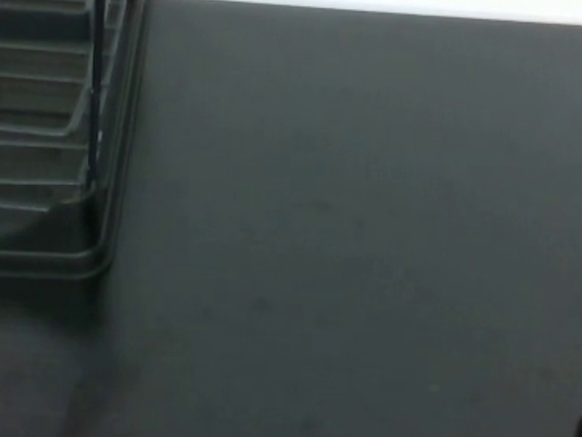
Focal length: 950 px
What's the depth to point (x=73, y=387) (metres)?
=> 0.394 m
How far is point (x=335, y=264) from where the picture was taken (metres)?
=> 0.468 m
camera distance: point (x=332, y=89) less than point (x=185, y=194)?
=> no
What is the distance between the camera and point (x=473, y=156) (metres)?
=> 0.547 m
